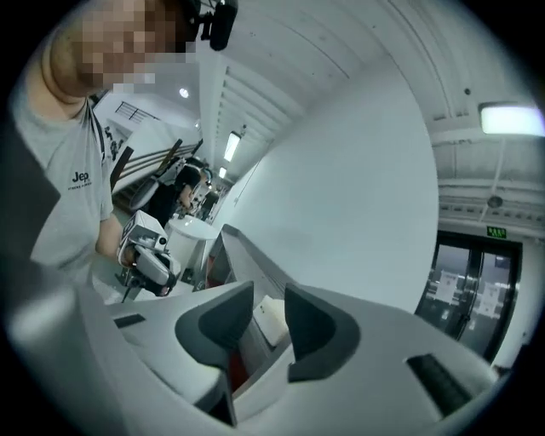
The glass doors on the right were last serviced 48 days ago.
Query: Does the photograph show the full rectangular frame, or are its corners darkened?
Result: The corners of the photograph are dark, leaving a rounded image.
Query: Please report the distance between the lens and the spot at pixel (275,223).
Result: 57.7 cm
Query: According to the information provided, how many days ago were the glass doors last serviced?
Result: The glass doors were last serviced 48 days ago.
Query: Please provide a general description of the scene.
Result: The photograph is a wide-angle view of an indoor space with a pale ceiling and bright ceiling lights. A person wearing a light shirt stands on the left with a hand-held device, and dark gripper jaws are visible in the foreground. Glass doors with dark frames appear on the right.
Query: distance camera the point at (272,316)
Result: 15.2 cm
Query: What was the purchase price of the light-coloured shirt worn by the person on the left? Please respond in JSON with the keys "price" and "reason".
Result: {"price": null, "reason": "The price of the shirt cannot be determined from the photograph."}
